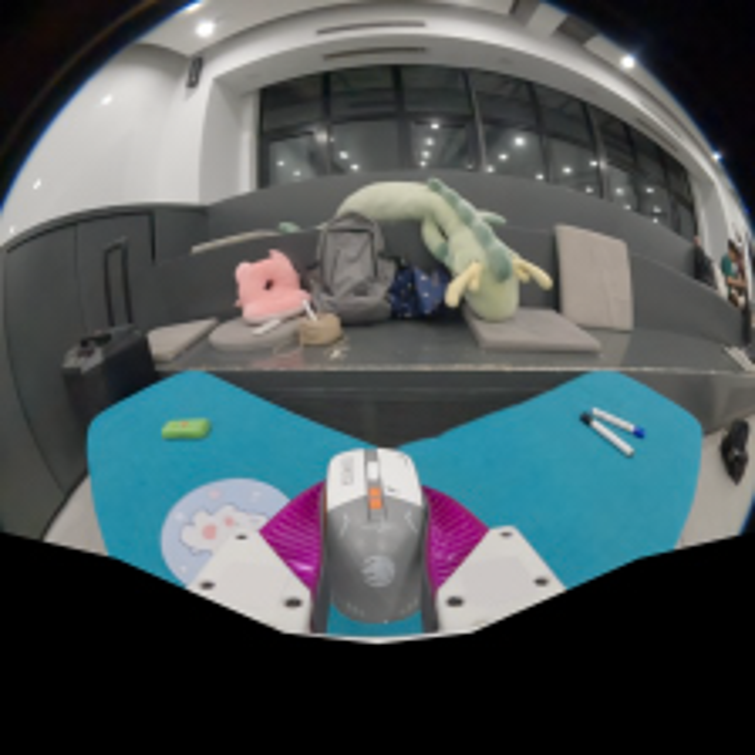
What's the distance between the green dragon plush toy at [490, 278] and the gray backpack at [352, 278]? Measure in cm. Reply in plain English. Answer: In the real scene, the green dragon plush toy at [490, 278] and the gray backpack at [352, 278] are separated by 50.1 cm, point to point.
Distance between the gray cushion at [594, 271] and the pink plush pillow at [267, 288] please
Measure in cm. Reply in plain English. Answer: In the real scene, the gray cushion at [594, 271] and the pink plush pillow at [267, 288] are separated by 151.0 cm, point to point.
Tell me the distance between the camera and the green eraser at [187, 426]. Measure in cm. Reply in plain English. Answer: From the lens, the green eraser at [187, 426] is about 48.7 cm away.
